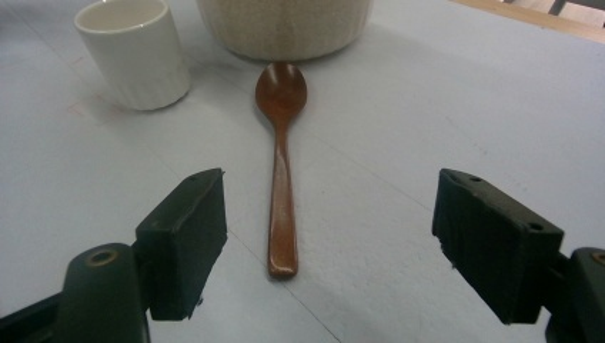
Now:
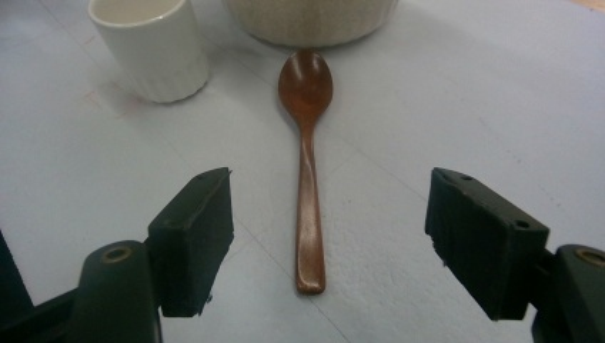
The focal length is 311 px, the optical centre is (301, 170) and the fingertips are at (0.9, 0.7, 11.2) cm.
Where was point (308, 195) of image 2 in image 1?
[281, 187]
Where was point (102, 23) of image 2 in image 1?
[85, 30]
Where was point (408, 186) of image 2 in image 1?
[381, 178]
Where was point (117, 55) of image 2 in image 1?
[100, 61]
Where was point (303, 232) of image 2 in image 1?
[275, 220]
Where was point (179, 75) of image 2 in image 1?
[160, 82]
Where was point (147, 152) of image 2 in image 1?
[127, 155]
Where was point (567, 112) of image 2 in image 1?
[527, 110]
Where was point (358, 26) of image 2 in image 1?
[330, 39]
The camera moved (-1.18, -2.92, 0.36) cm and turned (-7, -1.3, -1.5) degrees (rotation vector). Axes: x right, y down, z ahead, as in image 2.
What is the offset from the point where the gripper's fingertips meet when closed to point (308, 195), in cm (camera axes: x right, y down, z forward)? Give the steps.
Same point in image 1: (281, 187)
Lens distortion: small
With the camera's turn undone = (281, 187) rotated by (7, 1.3, 1.5) degrees = (288, 149)
Disparity in y = 149 - 195 = -46 px
Pixels from centre = 149 - 170 = -21 px
Depth = (focal length * move down - pixels from centre * move ahead) / disparity = (311 * (-2.92) - (-21) * 0.36) / (-46) = (-908.12 - (-7.56)) / (-46) = -900.56 / (-46) = 19.6 cm
Right of the camera = (x - centre x) * depth / focal length = (308 - 301) * 19.6 / 311 = 0.4 cm
Down from the camera = (y - centre y) * depth / focal length = (195 - 170) * 19.6 / 311 = 1.6 cm
Offset = (right, down, depth) - fingertips = (0.4, 1.6, 19.6) - (0.9, 0.7, 11.2) = (-0.5, 0.9, 8.4) cm
Would closing now pinch that exact spot? no
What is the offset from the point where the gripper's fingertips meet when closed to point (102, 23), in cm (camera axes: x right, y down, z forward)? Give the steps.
Same point in image 1: (85, 30)
Lens distortion: small
With the camera's turn undone = (85, 30) rotated by (7, 1.3, 1.5) degrees = (86, -22)
Disparity in y = -22 - 23 = -45 px
Pixels from centre = -22 - 170 = -192 px
Depth = (focal length * move down - pixels from centre * move ahead) / disparity = (311 * (-2.92) - (-192) * 0.36) / (-45) = (-908.12 - (-69.12)) / (-45) = -839 / (-45) = 18.6 cm
Right of the camera: about -12.1 cm
Down from the camera: about -8.9 cm
Offset = (right, down, depth) - fingertips = (-12.1, -8.9, 18.6) - (0.9, 0.7, 11.2) = (-13.0, -9.6, 7.4) cm
Would closing now pinch that exact spot? no
